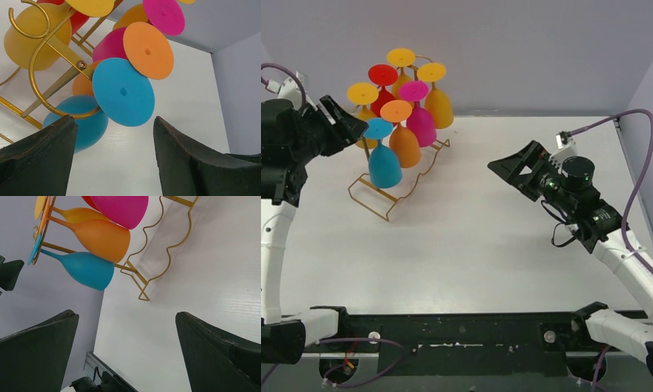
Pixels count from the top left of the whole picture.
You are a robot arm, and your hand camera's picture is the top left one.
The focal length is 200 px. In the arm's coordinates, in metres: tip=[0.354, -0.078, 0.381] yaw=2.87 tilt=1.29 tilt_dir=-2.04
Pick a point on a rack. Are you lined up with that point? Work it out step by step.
Rack: at (61, 52)
Going straight down, the gripper lands at: (28, 151)
Offset right in the picture ~ -0.034 m, after correcting for the viewing angle (in raw pixels, the point is right of the landing spot)
Offset up in the picture ~ 0.065 m
Picture right, in the arm's axes = (cos(yaw), sin(yaw)) = (cos(2.87), sin(2.87)) = (-0.963, 0.268)
Picture up, in the arm's axes = (-sin(yaw), cos(yaw)) = (-0.268, -0.963)
Move = offset right * picture right + offset up * picture up = -0.034 * (-0.963, 0.268) + 0.065 * (-0.268, -0.963) = (0.015, -0.072) m
New position = tip + move = (0.354, -0.078) + (0.015, -0.072) = (0.369, -0.150) m
Distance to move = sqrt(0.015**2 + (-0.072)**2) = 0.074 m
Lined up (within 0.02 m)? 0.074 >= 0.02, so no
